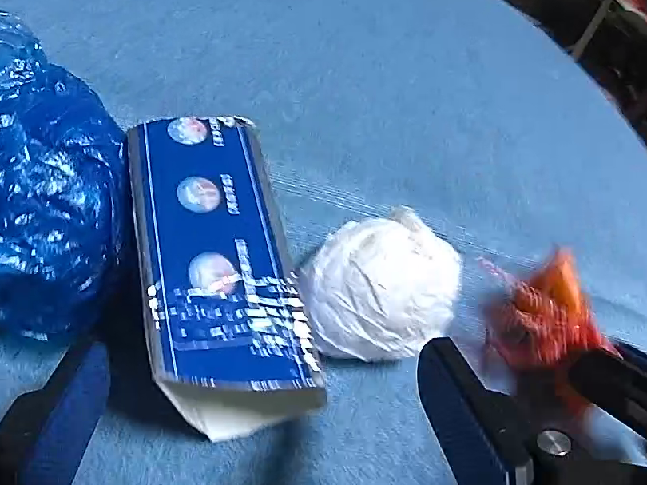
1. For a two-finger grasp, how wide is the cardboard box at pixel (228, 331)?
about 3.8 cm
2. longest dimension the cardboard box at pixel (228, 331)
about 9.9 cm
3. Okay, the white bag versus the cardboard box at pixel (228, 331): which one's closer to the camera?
the cardboard box
